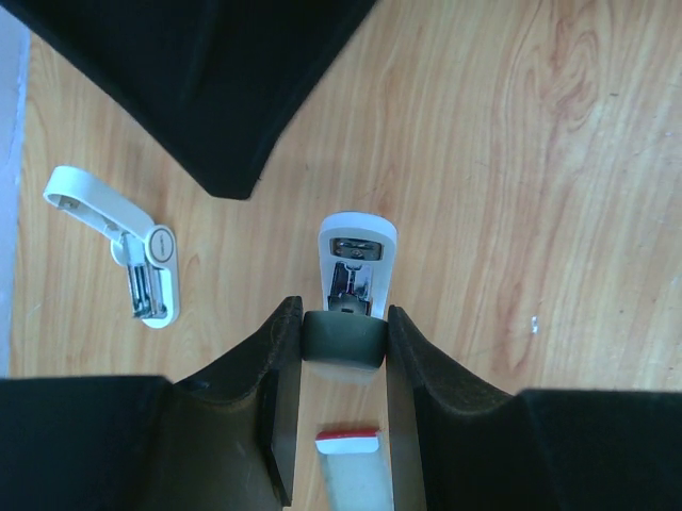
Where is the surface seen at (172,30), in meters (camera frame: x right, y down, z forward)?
(-0.033, -0.043, 0.078)

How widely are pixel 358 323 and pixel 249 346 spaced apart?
0.122 feet

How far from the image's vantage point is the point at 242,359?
0.296ft

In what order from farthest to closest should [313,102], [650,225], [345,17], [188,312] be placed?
[188,312] > [313,102] > [650,225] > [345,17]

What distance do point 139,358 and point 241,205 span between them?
0.430 feet

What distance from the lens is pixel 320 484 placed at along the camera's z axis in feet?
0.22

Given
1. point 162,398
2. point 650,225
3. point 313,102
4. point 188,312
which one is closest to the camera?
point 162,398

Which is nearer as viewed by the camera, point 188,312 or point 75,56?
point 75,56

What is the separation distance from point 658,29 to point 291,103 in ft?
0.64

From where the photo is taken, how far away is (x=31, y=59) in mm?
280

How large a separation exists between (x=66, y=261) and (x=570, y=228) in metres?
0.32

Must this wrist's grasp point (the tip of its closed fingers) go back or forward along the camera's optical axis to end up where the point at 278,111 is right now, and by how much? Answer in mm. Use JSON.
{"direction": "back", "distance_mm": 53}

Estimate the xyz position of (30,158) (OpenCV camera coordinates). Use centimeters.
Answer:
(-22.3, -7.1, 28.9)

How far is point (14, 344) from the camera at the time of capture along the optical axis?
311 mm

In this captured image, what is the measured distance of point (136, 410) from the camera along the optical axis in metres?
0.03

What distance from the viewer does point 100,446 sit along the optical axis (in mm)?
31

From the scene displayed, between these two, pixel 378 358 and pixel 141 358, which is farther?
pixel 141 358

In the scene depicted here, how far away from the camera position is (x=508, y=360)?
22.1 cm

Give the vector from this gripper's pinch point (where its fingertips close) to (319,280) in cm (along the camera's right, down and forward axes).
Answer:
(-1.6, -0.6, 9.5)

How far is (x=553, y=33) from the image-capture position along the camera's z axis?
20.0cm

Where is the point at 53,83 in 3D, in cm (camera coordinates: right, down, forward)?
(-19.8, -11.9, 27.7)

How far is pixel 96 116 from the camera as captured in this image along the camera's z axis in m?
0.27

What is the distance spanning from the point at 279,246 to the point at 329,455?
19.1cm

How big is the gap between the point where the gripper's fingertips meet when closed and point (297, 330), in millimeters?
32

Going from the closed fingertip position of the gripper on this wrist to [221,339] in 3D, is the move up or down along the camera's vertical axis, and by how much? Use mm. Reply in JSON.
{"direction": "down", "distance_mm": 32}

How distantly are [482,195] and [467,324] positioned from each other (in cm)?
6.9

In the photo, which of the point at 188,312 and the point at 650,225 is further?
the point at 188,312
